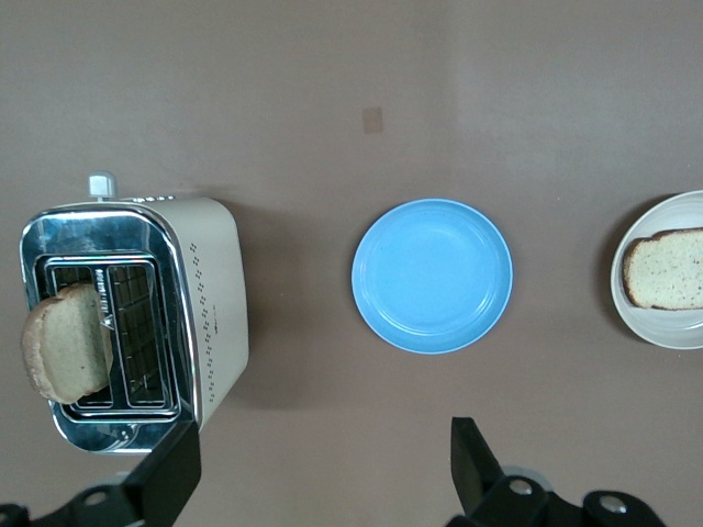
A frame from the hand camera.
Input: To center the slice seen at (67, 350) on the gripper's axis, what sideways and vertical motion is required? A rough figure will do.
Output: Left: 0.25 m, down: 0.03 m.
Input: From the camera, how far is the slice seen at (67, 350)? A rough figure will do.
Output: About 0.38 m.
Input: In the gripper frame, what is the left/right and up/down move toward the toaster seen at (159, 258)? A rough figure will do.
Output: Left: 0.16 m, up: 0.05 m.
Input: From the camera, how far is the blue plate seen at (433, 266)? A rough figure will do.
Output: About 0.54 m.
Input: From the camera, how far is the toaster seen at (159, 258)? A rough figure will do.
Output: About 0.38 m.
